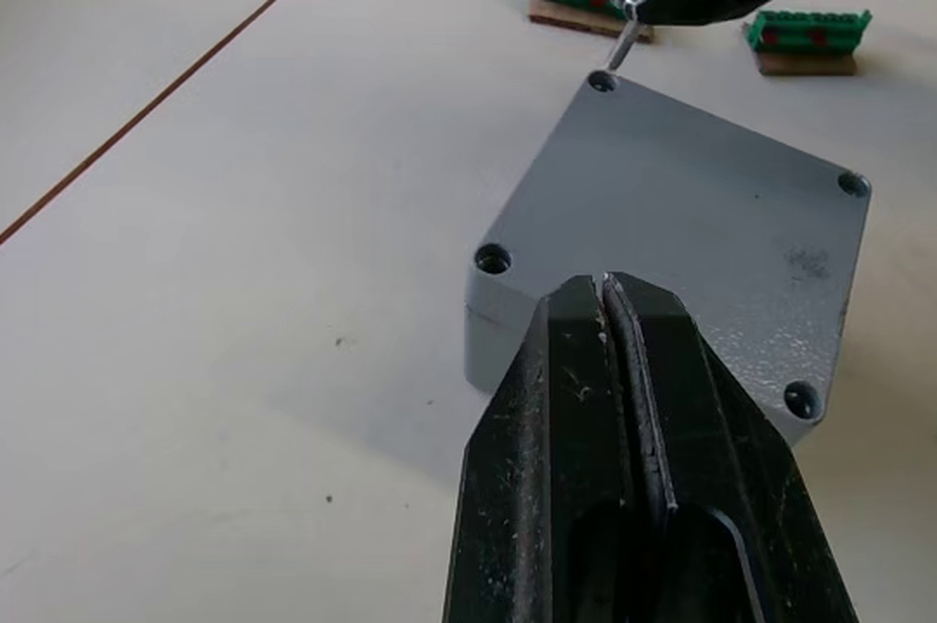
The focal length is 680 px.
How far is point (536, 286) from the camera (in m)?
0.139
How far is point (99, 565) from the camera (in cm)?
14.5
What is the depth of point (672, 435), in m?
0.063
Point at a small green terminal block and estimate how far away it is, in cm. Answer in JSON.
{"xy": [794, 33], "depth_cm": 27.0}
